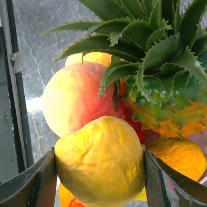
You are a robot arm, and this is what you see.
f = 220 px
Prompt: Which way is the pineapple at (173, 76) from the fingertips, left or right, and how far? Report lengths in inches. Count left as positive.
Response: -1.9

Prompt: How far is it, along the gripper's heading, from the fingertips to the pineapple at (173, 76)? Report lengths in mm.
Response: 38

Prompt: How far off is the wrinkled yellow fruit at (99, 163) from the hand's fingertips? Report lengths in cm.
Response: 2.6

